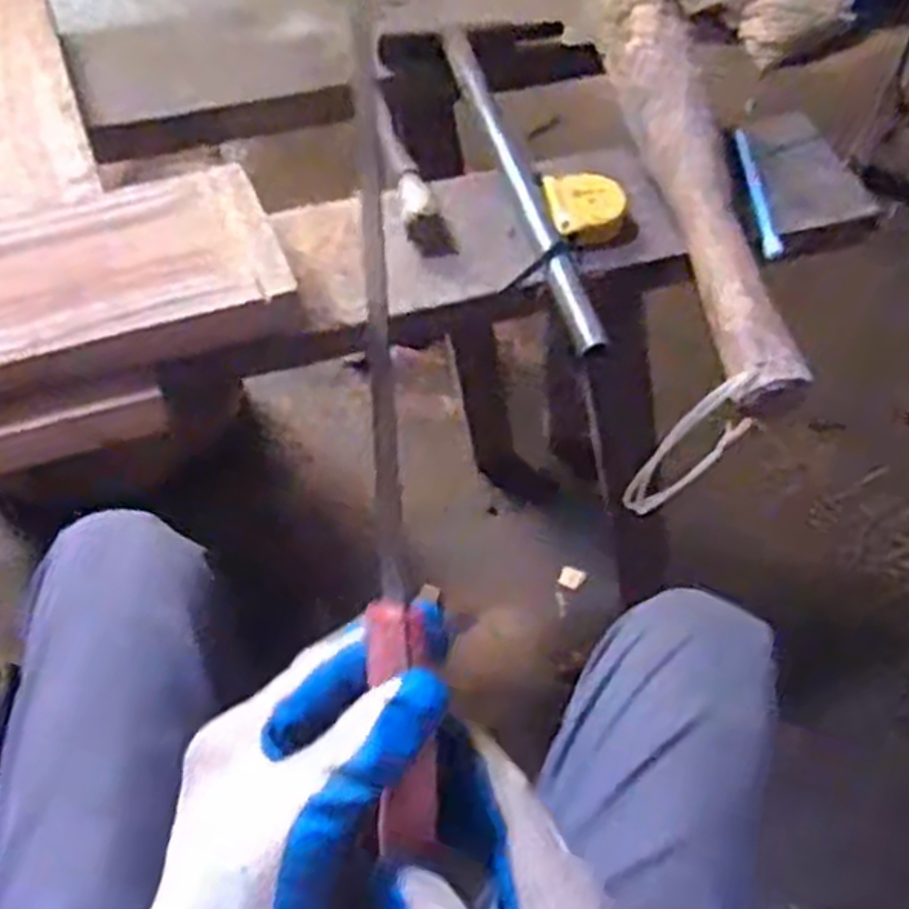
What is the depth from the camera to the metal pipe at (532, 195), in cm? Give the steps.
Opposite edges: (450, 28), (594, 353)
True span parallel to the image plane ≈ 27.1 cm
Apparent span = √((594 − 450)² + (353 − 28)²) = 355 px
Focal length ≈ 970 px
Depth = focal length × true span ÷ apparent span = 970 × 27.1 ÷ 355 = 74.0 cm
